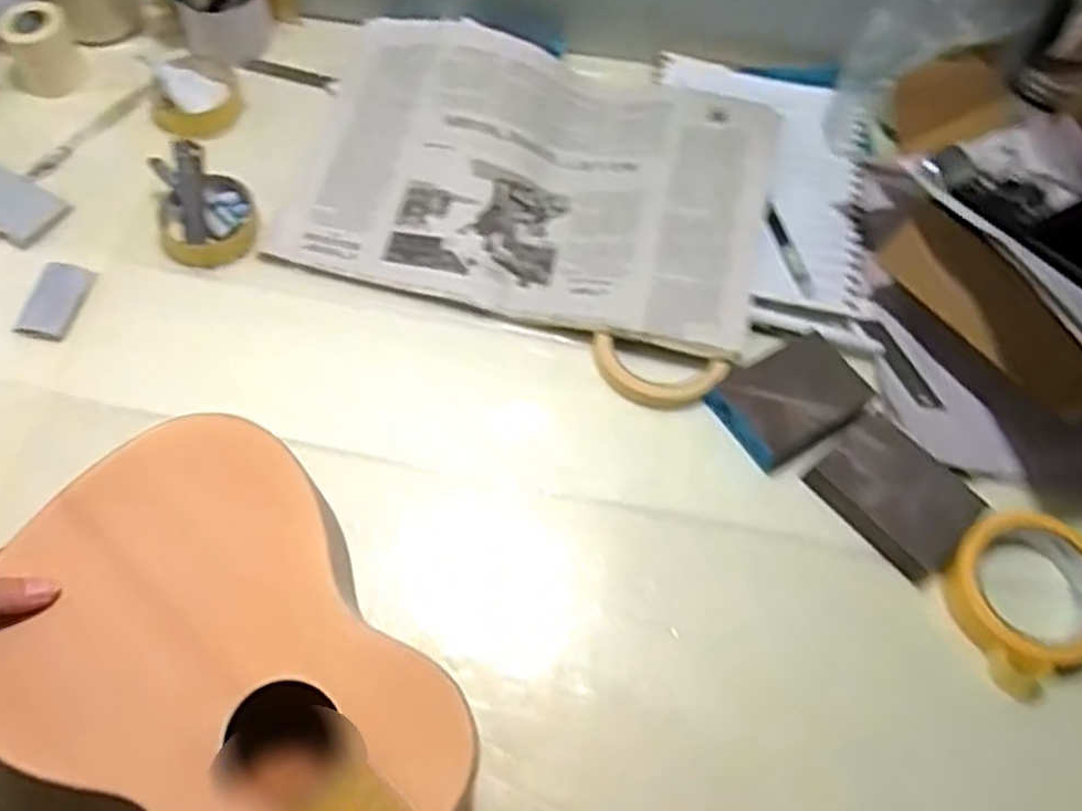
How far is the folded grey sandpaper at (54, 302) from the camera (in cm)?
65.8
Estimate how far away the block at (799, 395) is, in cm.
58.6
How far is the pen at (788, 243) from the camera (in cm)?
64.0
